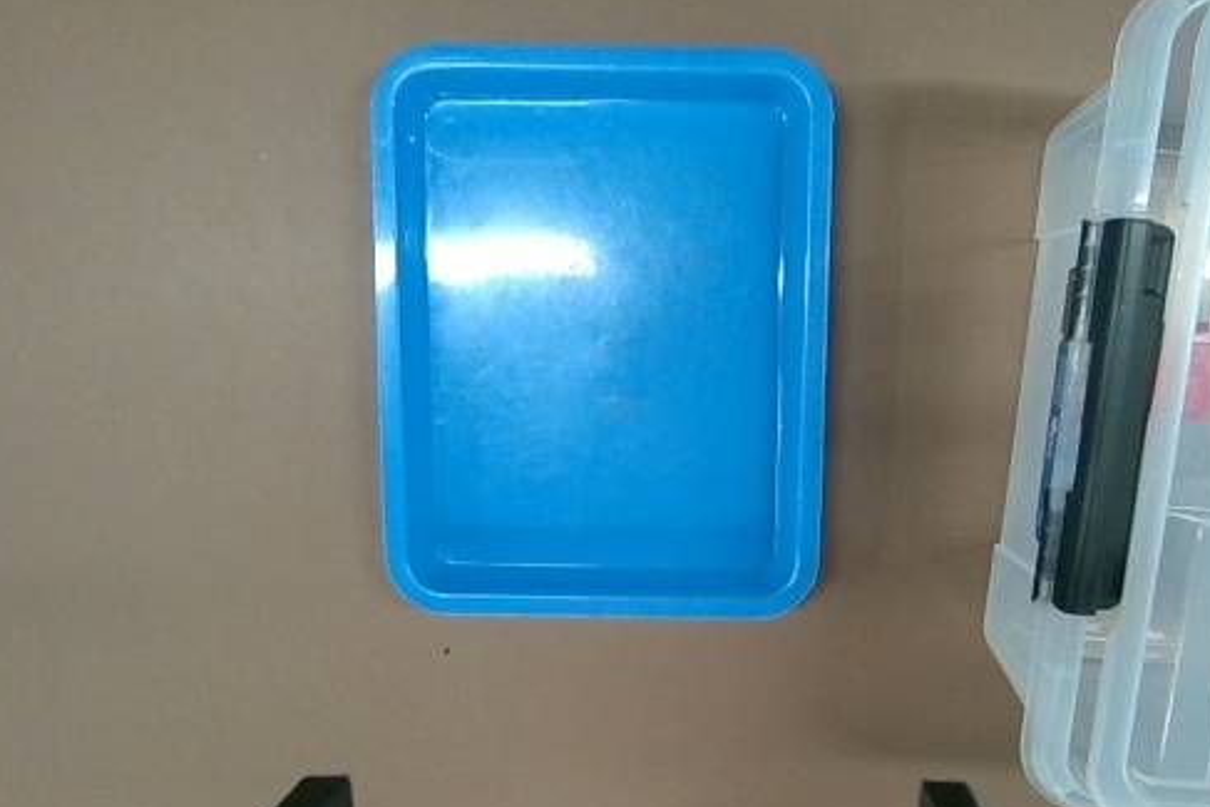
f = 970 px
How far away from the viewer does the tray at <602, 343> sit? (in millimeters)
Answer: Around 592 mm.
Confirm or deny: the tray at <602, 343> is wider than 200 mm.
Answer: Yes.
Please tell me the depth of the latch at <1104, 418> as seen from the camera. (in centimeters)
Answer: It's roughly 42.6 cm from the lens.
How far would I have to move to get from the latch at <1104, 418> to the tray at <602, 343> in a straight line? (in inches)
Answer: roughly 11.7 in
